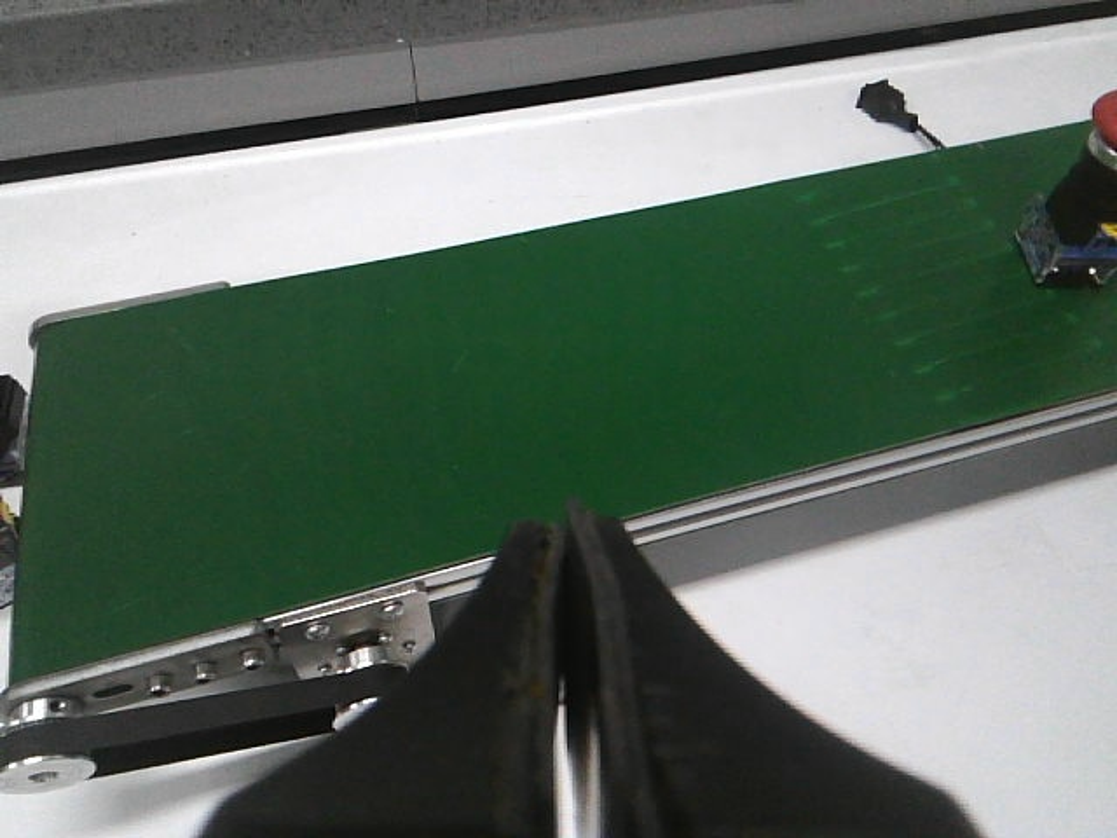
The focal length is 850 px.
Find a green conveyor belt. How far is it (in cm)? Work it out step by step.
Position in the image: (257, 449)
Endpoints: (24, 506), (1016, 250)
Size in pixels = √((1016 - 24)² + (506 - 250)²) = 1024 px
True size ≈ 40.6 cm
Distance from the camera = focal length × true size / size in pixels = 850 × 40.6 / 1024 = 33.7 cm
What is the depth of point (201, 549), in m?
0.289
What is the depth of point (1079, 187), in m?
0.336
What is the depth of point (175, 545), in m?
0.290
